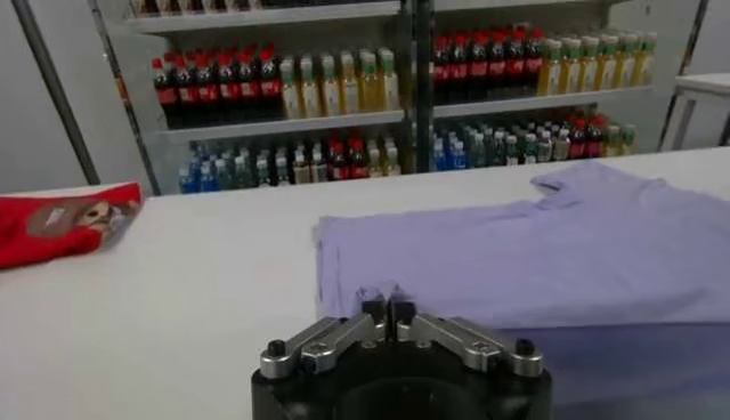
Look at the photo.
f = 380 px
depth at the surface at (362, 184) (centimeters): 64
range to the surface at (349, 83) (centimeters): 134
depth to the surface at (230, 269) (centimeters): 45
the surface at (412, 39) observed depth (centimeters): 120
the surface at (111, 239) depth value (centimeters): 52
